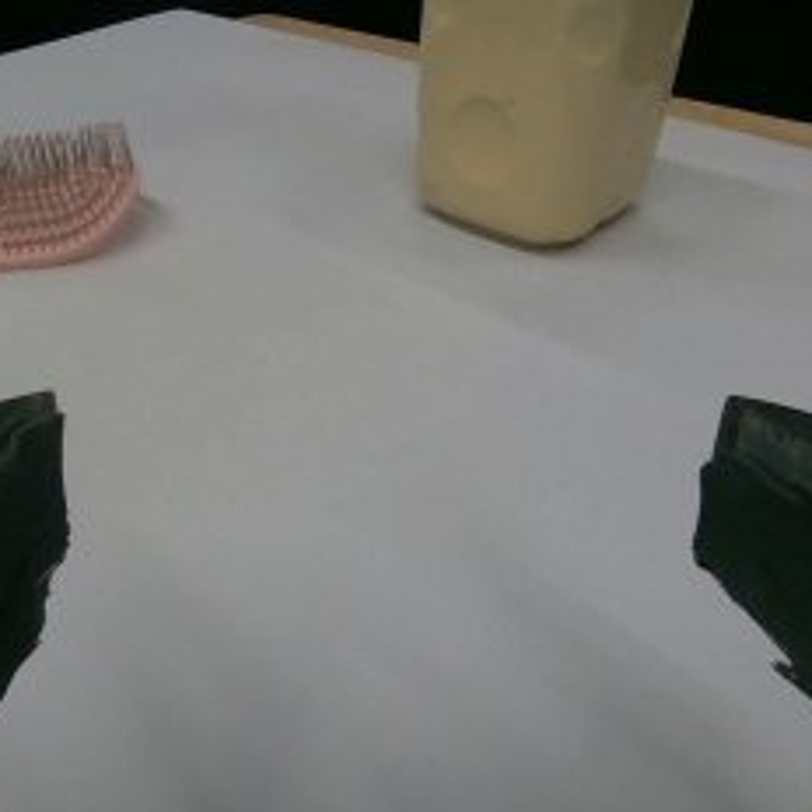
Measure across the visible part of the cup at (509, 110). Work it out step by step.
Physical size ≈ 9.7 cm
Endpoints: (418, 110), (666, 110)
Apparent size = 666 - 418 = 248 px
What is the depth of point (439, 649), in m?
0.171
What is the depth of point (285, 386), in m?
0.248
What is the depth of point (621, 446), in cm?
21.9
